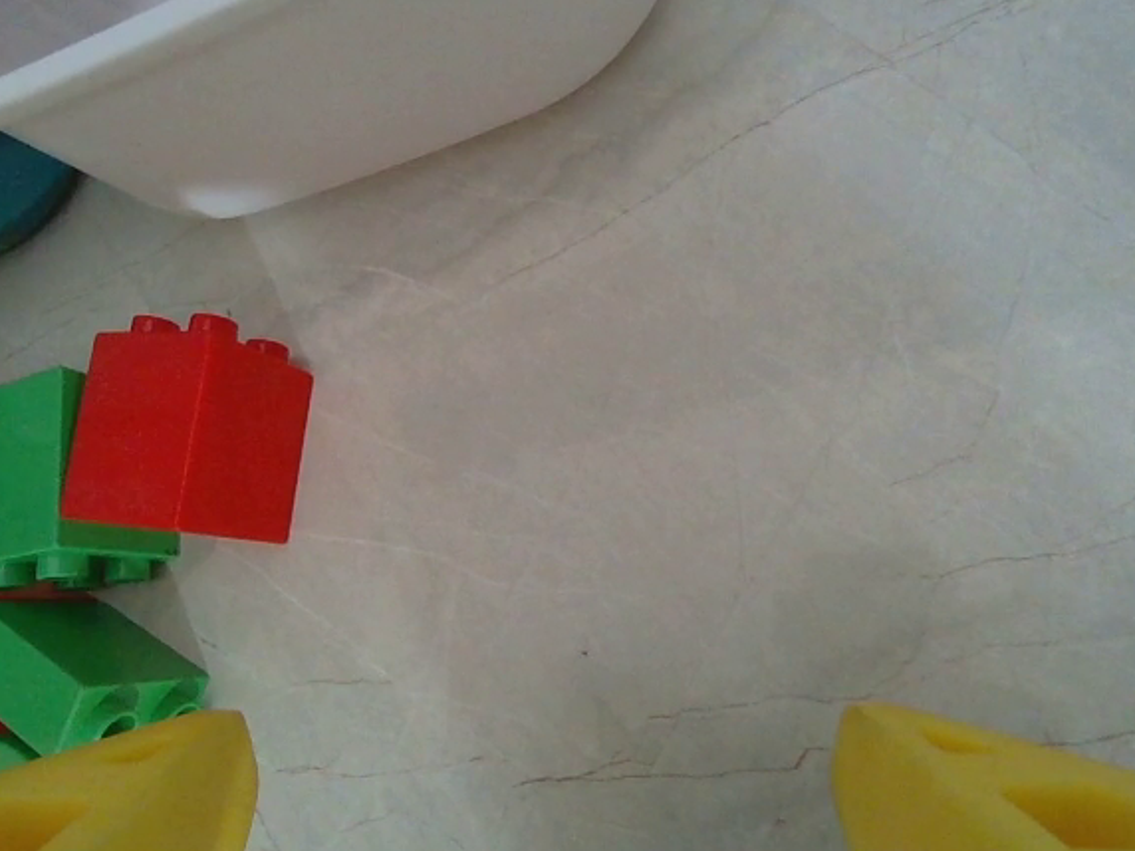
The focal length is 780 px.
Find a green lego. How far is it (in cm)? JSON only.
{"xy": [10, 532], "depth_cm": 15.6}
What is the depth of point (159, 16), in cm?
11.2
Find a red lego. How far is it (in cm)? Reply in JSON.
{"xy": [191, 423], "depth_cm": 14.4}
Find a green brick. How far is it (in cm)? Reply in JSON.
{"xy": [68, 675], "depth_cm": 14.5}
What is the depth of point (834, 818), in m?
0.121
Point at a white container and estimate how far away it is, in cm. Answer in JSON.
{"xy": [223, 96], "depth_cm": 13.1}
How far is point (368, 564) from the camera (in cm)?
16.0
